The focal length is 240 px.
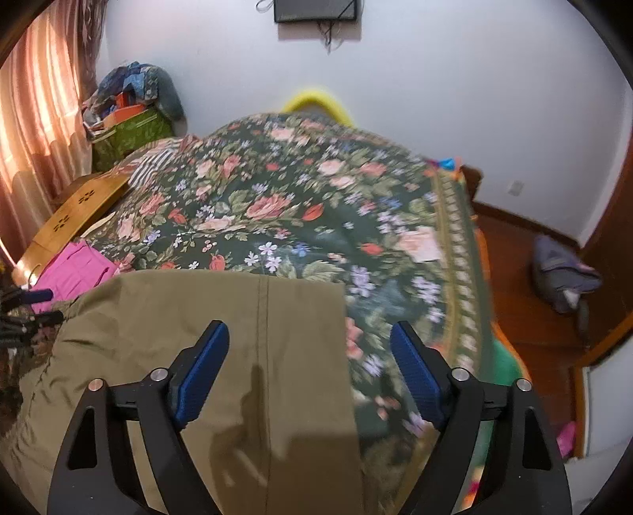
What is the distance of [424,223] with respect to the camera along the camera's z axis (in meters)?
0.296

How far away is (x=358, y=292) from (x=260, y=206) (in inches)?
8.59

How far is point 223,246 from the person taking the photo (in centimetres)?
25.6

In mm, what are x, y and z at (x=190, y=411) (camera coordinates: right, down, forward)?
(-40, 49, 63)

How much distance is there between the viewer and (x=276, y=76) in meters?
1.057

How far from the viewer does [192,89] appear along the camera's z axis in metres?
1.153

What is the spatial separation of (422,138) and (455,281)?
1.237 metres

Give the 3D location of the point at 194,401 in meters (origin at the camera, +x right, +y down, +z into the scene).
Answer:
(-0.040, 0.048, 0.068)

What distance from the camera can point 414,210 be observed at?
312mm

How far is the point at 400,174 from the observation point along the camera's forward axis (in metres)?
0.370

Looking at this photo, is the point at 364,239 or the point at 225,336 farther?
the point at 364,239

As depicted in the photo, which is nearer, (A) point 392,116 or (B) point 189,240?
(B) point 189,240

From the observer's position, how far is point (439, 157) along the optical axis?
118.7cm

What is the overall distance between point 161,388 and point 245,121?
655 millimetres

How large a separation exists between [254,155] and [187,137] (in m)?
0.609

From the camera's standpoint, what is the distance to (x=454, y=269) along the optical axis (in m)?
0.253

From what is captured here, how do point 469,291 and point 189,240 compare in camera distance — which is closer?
point 469,291

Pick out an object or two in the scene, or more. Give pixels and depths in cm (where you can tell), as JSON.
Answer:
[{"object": "grey bag", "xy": [561, 273]}, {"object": "olive pants", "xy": [221, 317]}, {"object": "bedspread", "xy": [317, 210], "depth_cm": 31.1}]
